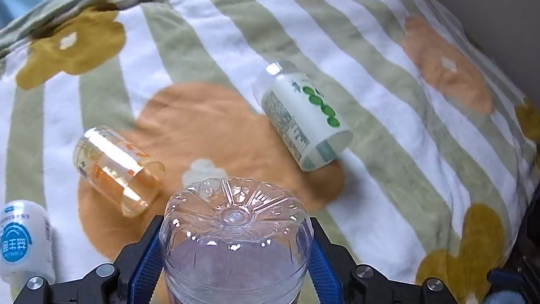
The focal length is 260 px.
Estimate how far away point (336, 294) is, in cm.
7.1
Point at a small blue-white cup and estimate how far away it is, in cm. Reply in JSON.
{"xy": [24, 241], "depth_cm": 16.4}
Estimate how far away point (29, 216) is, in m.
0.182
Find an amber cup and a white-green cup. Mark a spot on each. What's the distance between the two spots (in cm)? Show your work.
Amber cup: pixel (120, 170), depth ≈ 21.0 cm
White-green cup: pixel (305, 118), depth ≈ 23.2 cm
Difference in the image plane ≈ 17.4 cm
Depth difference = 23.2 − 21.0 = 2.2 cm
Distance = √(difference in the image plane² + depth difference²) = √(17.4² + 2.2²) = 17.5 cm
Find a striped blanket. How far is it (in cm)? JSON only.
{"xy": [382, 38], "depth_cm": 41.8}
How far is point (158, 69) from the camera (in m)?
0.363
